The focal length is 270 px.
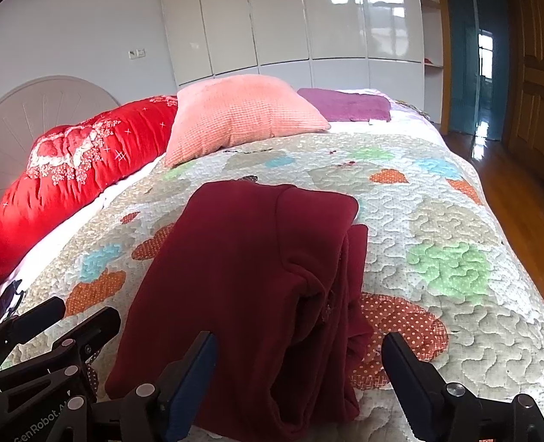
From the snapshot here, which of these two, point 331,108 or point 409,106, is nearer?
point 331,108

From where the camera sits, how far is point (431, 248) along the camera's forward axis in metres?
0.252

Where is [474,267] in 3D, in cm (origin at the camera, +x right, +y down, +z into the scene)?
(21.0, 4.0, 21.6)

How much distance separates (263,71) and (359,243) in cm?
213.8

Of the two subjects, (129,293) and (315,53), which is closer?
(129,293)

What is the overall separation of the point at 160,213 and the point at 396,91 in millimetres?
2000

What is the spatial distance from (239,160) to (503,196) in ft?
5.549

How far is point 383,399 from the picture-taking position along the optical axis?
13.9cm

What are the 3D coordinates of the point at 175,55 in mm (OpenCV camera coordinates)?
(-924, -1603, 2045)

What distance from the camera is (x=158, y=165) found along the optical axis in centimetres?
67.4

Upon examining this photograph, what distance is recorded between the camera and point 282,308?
0.143 m

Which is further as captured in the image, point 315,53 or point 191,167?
point 315,53

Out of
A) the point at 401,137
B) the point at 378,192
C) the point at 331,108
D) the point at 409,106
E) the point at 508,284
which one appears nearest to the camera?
the point at 508,284

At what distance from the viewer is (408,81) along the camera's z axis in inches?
65.08

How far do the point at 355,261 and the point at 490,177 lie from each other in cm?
198.8

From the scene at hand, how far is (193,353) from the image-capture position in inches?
3.46

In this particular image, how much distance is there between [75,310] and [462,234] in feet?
1.641

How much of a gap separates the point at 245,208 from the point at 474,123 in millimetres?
3196

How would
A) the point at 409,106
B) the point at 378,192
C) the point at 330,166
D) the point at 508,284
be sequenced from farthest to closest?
1. the point at 409,106
2. the point at 330,166
3. the point at 378,192
4. the point at 508,284

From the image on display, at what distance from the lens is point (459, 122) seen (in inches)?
88.89

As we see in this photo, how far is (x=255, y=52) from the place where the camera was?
1881mm

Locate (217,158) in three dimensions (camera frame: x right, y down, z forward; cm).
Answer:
(-12.6, -14.6, 59.5)

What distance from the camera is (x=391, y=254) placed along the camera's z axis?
10.13 inches
